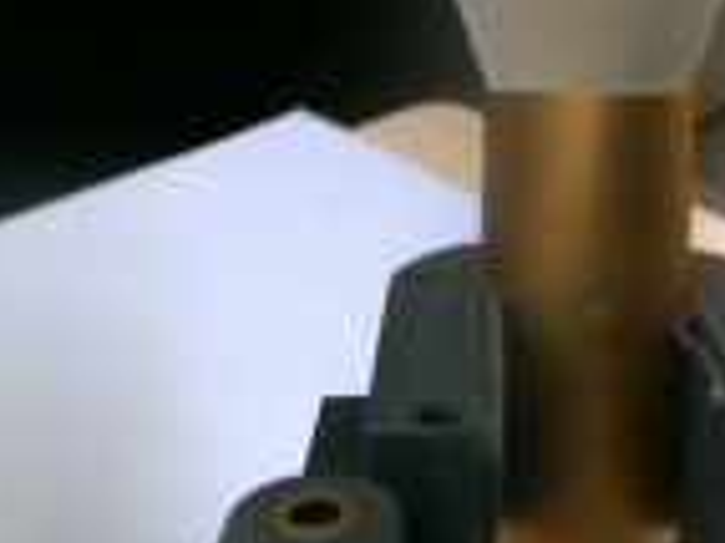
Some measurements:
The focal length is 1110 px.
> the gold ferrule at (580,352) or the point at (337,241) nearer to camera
the gold ferrule at (580,352)
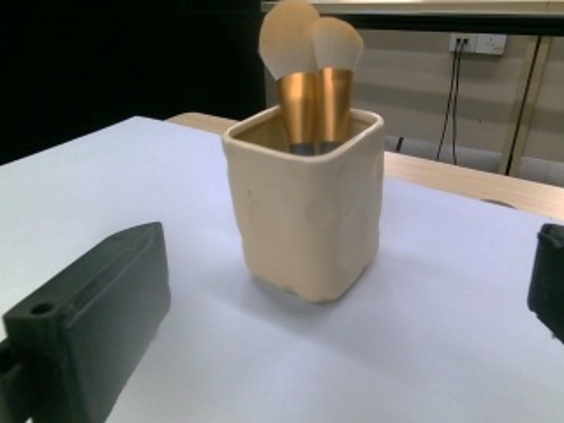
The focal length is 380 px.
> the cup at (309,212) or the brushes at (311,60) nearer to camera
the cup
